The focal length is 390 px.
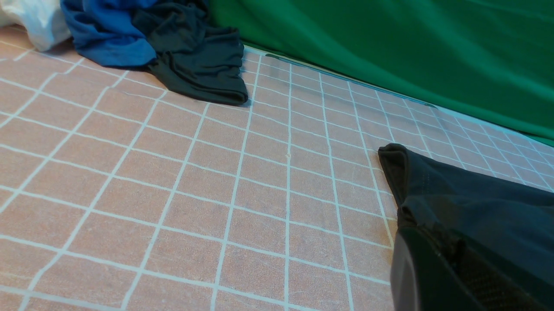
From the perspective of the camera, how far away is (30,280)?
0.234 m

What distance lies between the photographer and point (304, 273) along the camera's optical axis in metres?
0.294

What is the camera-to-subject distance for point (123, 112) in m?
0.400

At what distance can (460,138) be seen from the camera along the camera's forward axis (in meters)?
0.602

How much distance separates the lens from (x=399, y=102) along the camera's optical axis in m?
0.645

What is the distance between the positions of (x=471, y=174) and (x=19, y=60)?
53.8 centimetres

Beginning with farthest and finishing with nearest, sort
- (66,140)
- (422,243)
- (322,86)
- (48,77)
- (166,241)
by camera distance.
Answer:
(322,86) > (48,77) > (66,140) > (166,241) > (422,243)

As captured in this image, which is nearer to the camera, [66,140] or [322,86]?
[66,140]

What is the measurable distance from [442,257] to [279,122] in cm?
38.2

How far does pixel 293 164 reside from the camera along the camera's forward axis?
1.333 feet

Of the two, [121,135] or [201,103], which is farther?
[201,103]

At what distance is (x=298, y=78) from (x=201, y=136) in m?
0.252

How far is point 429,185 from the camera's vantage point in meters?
0.422

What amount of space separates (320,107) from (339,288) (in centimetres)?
29.8

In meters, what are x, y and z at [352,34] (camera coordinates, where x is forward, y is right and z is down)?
(0.659, 0.125, -0.213)

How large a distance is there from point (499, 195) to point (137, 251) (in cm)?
40.4

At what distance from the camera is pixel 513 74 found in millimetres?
678

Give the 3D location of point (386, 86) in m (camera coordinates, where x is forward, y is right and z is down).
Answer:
(0.706, 0.196, -0.136)

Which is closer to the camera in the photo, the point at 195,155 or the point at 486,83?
the point at 195,155

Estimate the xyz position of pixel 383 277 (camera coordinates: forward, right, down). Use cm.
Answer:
(31.2, 8.4, 9.2)

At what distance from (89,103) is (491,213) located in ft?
1.348

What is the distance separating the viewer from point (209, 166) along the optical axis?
1.205 ft

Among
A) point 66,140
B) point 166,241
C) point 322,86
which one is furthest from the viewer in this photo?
point 322,86
